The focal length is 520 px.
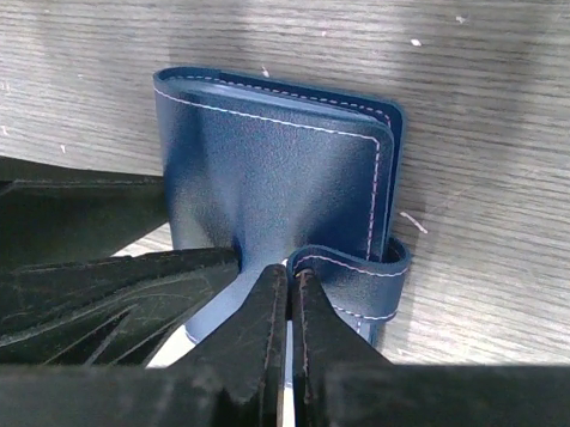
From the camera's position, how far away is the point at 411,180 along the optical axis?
0.145m

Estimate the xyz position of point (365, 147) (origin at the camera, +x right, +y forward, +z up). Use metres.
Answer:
(0.020, 0.129, 0.016)

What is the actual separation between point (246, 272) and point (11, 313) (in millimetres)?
76

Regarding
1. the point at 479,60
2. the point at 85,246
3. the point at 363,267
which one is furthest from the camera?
the point at 85,246

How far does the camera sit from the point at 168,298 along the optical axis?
0.491 ft

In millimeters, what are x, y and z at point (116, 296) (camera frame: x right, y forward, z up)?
(-42, 130, -21)

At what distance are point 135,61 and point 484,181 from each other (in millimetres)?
117

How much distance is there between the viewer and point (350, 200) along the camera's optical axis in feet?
0.454

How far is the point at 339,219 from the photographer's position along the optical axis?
143mm

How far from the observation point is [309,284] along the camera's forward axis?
0.126 meters

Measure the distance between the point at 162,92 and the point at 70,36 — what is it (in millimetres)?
55

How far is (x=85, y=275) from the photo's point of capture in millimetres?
127

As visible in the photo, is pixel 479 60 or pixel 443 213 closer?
pixel 479 60

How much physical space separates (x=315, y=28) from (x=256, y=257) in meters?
0.071

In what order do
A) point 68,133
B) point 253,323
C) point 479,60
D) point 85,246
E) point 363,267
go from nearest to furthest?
point 253,323
point 479,60
point 363,267
point 85,246
point 68,133

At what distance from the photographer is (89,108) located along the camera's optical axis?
0.194 metres

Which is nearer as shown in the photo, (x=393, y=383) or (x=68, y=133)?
(x=393, y=383)

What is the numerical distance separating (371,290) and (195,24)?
94 mm

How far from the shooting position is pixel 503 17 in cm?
11.6

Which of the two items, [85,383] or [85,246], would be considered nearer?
[85,383]

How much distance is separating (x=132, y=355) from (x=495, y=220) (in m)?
0.112

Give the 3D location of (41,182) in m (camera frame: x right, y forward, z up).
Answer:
(-0.068, 0.146, 0.009)

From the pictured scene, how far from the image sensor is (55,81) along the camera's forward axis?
196 mm
